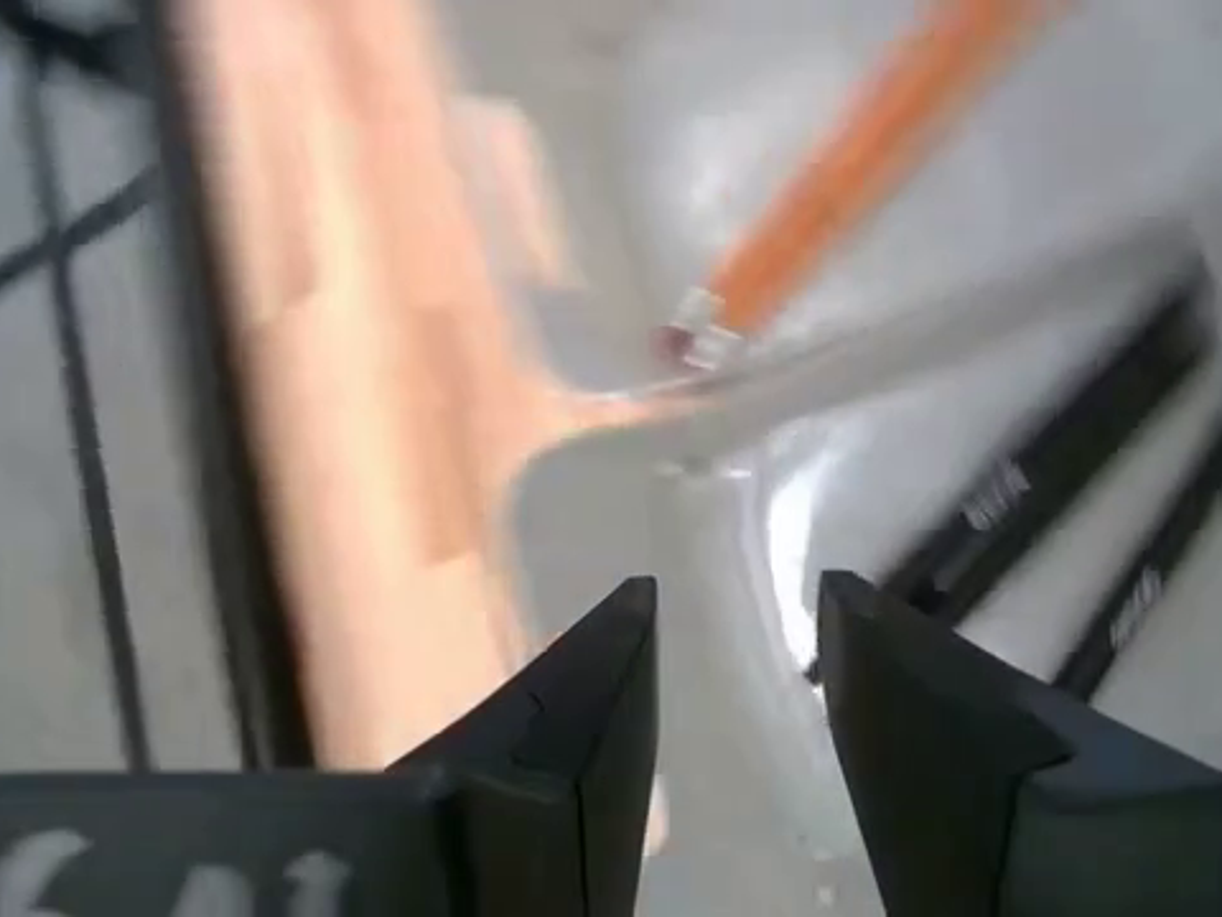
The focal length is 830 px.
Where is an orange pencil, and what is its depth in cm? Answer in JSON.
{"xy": [940, 64], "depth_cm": 22.0}
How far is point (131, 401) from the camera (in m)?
1.605
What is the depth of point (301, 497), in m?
0.322
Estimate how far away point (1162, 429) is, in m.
0.203
